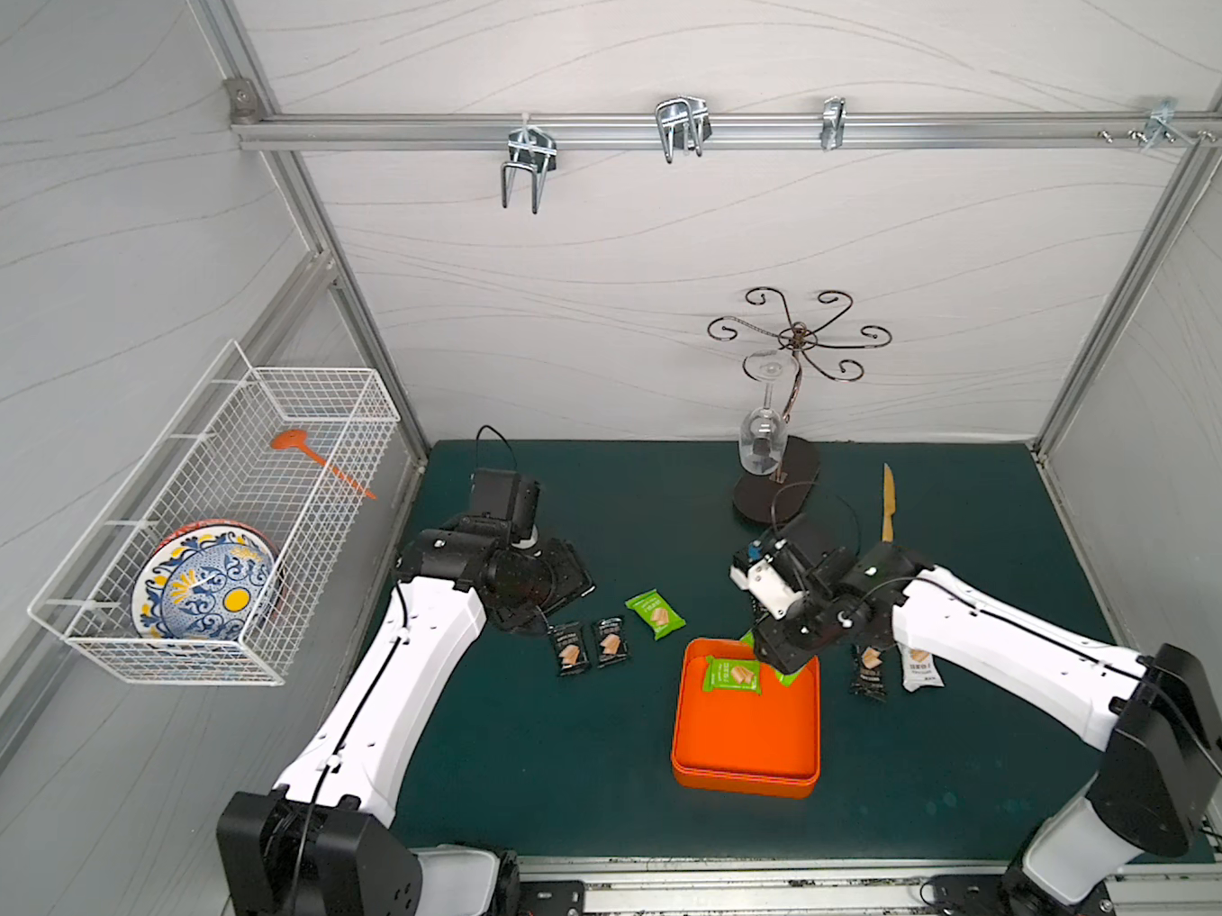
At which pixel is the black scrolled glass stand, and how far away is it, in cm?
(775, 499), 116.2 cm
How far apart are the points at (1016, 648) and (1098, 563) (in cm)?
76.2
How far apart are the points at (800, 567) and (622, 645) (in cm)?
40.3
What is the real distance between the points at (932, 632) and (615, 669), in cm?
53.4
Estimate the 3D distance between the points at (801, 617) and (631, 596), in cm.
38.2
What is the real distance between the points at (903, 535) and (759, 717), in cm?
40.2
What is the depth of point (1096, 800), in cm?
48.2
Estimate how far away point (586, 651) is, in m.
0.957
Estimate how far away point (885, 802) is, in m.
0.833
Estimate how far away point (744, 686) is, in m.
0.918
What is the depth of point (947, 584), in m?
0.557
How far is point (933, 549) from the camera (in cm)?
109.2
